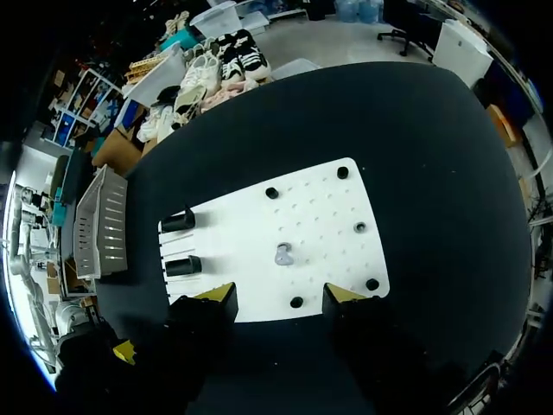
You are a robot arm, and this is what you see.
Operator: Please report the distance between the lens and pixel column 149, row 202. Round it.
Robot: 11 inches
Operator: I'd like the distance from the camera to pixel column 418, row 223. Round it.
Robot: 6 inches
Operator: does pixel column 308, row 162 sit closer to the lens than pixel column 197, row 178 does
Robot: yes
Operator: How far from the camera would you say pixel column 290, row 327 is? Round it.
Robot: 7 inches
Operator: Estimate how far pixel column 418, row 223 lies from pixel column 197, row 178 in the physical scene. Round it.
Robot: 12 inches
